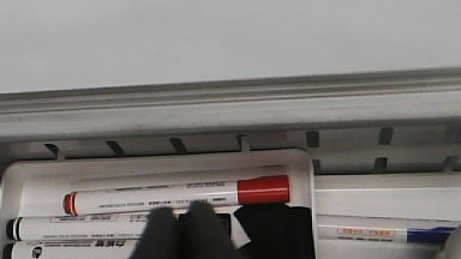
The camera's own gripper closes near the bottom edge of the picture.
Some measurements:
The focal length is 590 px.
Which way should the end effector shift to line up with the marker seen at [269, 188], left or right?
From what I can see, right.

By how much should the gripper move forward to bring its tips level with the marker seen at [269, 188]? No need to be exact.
Roughly 8 in ahead of the tips.

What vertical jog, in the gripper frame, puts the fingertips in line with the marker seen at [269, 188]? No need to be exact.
Shift 4 in down.

